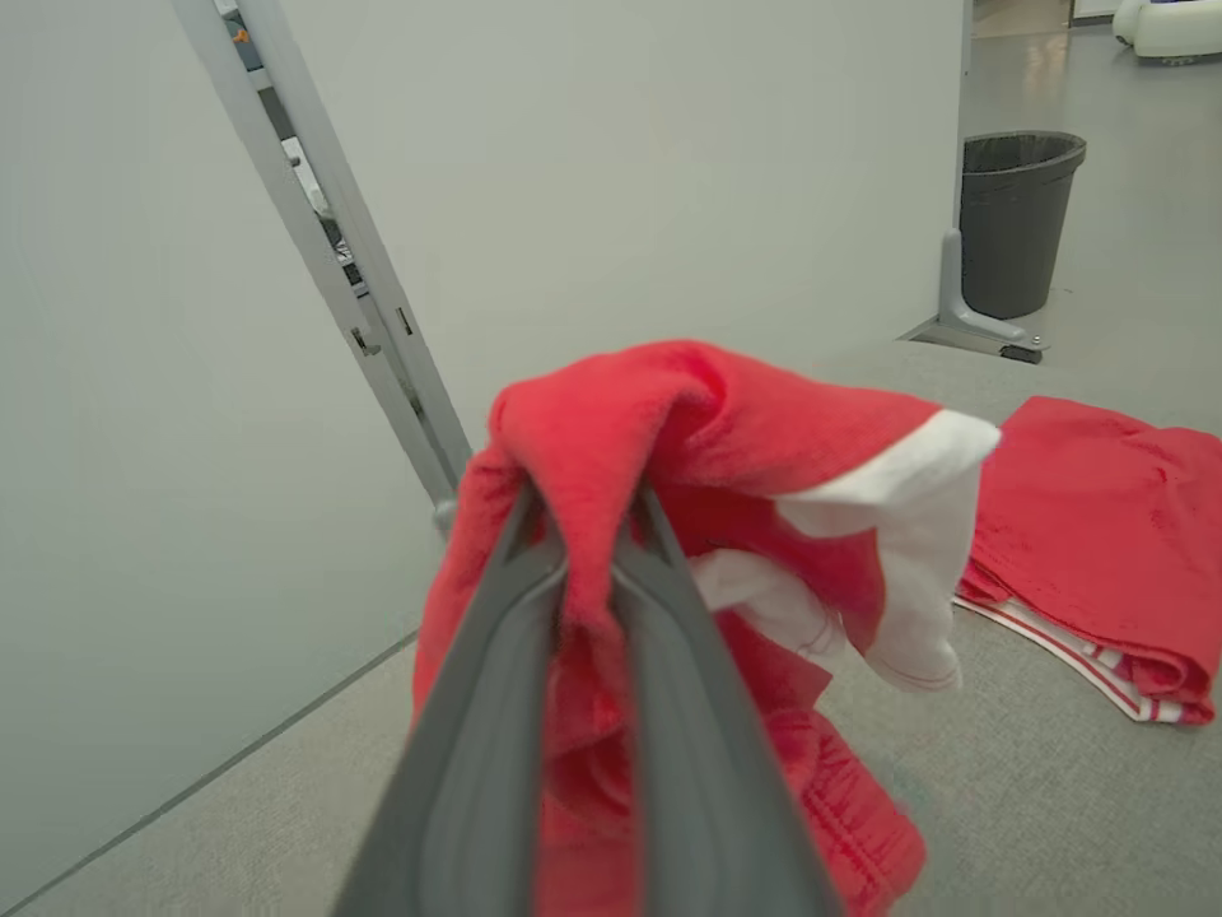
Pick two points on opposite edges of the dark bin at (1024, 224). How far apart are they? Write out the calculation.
Real size ≈ 18.8 cm
Opposite edges: (960, 221), (1062, 227)
Size in the image = √((1062 − 960)² + (227 − 221)²) = 102 px
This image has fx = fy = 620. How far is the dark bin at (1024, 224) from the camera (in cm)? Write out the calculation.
Distance from the camera = focal length × real size ÷ size in the image = 620 × 18.8 ÷ 102 = 114.3 cm
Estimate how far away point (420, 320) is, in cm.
73.2
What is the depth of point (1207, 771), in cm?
27.8
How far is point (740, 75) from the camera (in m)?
0.82
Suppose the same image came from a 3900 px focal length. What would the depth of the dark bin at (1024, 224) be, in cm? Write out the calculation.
Distance from the camera = focal length × real size ÷ size in the image = 3900 × 18.8 ÷ 102 = 718.8 cm
